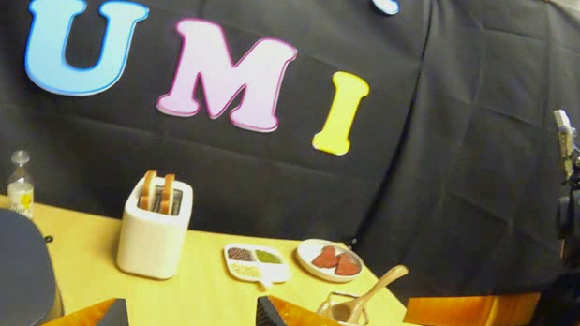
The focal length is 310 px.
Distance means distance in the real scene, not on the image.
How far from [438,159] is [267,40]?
30.89 inches

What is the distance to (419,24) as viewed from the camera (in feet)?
3.291

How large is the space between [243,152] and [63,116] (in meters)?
0.530

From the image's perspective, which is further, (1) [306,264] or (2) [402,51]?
(2) [402,51]

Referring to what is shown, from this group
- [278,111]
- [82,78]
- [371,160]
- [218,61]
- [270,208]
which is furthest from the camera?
[371,160]

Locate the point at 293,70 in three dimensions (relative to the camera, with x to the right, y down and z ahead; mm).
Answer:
(23, -312, 881)

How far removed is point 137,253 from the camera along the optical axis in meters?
0.501

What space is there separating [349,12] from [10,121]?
1.110m

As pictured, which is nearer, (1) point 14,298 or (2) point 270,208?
(1) point 14,298

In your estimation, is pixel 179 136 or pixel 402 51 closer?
pixel 179 136

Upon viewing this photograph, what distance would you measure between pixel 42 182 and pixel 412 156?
1.265 meters

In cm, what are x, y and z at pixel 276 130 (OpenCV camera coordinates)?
(-3.8, -11.0, 91.8)

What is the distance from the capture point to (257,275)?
654mm

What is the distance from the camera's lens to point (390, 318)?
2.155 feet

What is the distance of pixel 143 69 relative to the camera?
0.697m

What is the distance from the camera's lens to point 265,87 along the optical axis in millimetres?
860

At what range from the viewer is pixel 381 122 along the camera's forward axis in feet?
3.541

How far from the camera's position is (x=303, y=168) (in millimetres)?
999

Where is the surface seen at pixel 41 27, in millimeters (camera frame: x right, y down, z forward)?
(-617, -429, 521)

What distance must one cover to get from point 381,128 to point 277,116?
0.424 metres

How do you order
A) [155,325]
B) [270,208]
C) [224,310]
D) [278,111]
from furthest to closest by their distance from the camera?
[270,208] > [278,111] > [224,310] > [155,325]

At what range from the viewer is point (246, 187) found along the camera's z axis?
3.058 ft

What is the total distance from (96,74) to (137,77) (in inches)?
4.49
